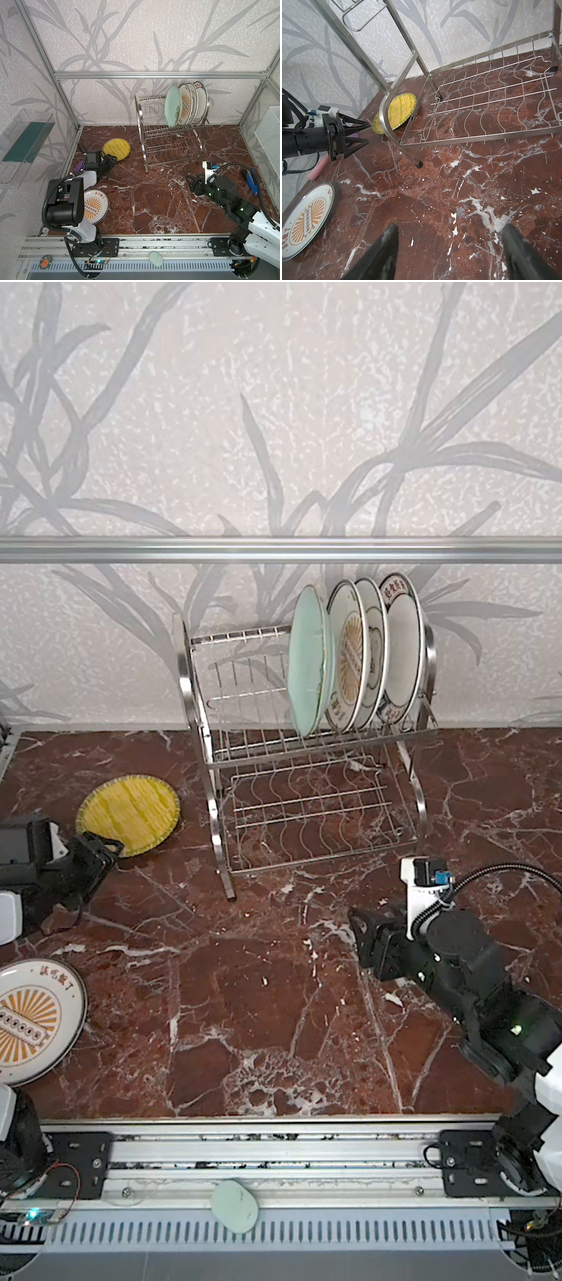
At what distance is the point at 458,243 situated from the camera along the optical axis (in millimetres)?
242

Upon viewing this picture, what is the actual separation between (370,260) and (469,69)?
56.3 centimetres

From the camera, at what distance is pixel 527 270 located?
5.7 centimetres

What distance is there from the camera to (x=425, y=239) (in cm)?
27.7

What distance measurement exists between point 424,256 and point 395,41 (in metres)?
0.71

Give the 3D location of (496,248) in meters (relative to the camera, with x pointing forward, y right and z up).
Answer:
(0.210, 0.107, -0.146)

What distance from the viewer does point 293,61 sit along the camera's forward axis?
67.1 centimetres

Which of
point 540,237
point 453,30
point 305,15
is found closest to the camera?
point 540,237

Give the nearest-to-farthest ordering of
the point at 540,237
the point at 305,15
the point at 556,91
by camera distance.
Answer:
the point at 540,237 < the point at 556,91 < the point at 305,15

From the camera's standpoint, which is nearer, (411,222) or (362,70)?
(411,222)

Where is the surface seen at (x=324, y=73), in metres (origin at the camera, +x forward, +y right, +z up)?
(0.742, -0.394, 0.260)

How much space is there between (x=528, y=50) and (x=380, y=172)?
0.55m

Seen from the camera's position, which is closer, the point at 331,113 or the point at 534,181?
the point at 534,181

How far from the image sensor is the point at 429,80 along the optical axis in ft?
1.47

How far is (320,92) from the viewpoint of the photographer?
735 millimetres

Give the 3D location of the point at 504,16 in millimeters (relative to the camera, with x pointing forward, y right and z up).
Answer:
(423, 240, 333)

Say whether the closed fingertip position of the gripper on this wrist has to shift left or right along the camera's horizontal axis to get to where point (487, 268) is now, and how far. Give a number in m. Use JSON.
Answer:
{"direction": "right", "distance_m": 0.077}

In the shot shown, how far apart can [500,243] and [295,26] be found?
900 millimetres

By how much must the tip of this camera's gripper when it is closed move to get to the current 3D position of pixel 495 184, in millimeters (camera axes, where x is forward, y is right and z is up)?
(168, 115, -23)

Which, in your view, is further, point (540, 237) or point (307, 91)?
point (307, 91)

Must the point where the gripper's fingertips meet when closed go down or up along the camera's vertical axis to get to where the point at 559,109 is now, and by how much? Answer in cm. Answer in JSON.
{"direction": "up", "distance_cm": 10.9}

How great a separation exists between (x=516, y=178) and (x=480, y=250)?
0.12 metres

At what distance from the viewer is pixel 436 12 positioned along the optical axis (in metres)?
0.51

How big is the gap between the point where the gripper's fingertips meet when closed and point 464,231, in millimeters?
186

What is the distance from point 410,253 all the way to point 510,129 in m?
0.29

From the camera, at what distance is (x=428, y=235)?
0.28 m

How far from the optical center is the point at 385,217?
13.87 inches
